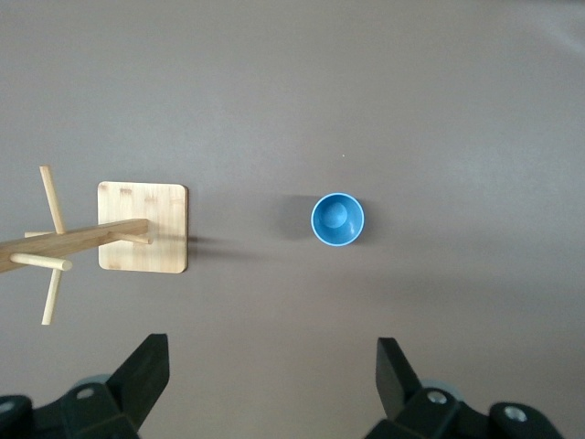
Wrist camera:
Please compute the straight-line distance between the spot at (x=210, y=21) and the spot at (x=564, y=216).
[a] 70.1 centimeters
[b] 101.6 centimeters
a
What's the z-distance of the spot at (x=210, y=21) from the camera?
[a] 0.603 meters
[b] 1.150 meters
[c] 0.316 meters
a
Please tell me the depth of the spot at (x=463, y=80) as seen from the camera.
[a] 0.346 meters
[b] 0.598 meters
b
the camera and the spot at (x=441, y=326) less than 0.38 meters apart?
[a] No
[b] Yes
a
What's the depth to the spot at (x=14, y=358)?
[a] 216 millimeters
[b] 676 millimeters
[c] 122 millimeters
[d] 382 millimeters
b
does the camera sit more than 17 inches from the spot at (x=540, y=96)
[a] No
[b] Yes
b
